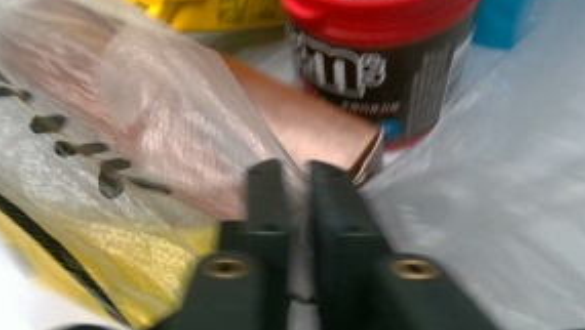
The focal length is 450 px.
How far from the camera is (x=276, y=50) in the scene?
8.51 inches

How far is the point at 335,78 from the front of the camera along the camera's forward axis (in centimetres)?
15.2

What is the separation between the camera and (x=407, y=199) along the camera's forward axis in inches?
6.78

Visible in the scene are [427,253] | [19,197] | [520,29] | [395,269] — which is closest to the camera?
[395,269]

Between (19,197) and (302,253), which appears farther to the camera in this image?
(19,197)

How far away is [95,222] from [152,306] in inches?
1.16

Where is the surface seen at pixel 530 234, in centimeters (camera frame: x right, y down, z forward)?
(8.2, 2.5, 16.1)

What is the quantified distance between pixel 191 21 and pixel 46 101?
0.199ft

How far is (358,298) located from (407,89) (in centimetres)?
9.2

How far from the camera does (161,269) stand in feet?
0.318

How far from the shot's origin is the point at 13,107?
12.8 cm

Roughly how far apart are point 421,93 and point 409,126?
0.017 metres

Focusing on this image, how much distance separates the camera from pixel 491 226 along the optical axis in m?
0.164

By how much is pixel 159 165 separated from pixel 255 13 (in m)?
0.098

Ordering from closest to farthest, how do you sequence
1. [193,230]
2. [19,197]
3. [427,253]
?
[193,230]
[19,197]
[427,253]

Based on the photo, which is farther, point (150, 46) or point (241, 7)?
point (241, 7)

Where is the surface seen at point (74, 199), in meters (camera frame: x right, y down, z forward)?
(-0.057, 0.009, 0.111)

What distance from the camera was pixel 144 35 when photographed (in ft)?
0.455

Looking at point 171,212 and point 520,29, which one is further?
point 520,29

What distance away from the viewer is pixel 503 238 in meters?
0.161

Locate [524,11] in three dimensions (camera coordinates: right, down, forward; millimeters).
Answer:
(90, -60, 185)

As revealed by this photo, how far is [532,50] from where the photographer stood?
0.201 metres

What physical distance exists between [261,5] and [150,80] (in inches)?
3.07
